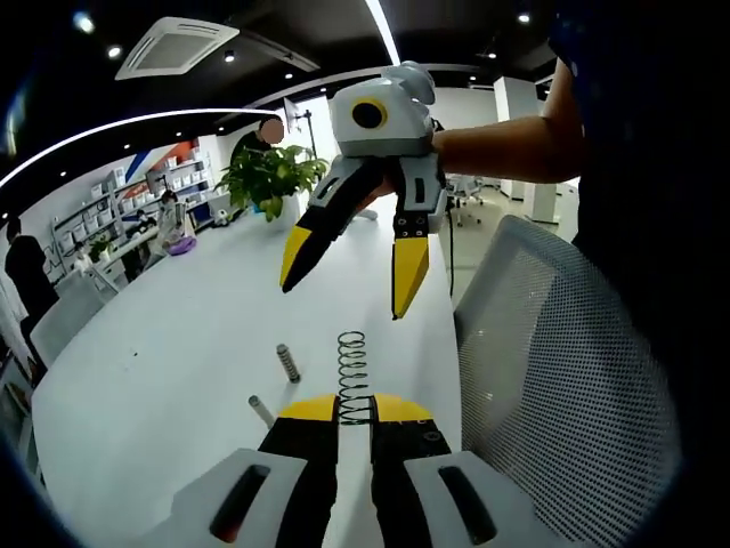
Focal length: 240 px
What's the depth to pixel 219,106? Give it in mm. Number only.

3764

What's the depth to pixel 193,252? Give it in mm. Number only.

886

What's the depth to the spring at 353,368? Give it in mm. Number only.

293

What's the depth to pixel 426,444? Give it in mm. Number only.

63

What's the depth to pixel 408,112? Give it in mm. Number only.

141

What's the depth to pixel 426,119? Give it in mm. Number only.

154

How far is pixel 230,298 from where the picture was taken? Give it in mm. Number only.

486

